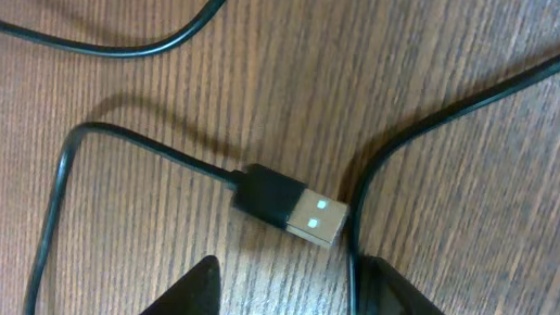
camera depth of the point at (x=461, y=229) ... 90 mm
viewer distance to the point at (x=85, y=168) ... 121 mm
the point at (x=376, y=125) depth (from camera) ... 93 mm
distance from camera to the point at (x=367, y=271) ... 94 mm
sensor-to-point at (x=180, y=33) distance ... 104 mm
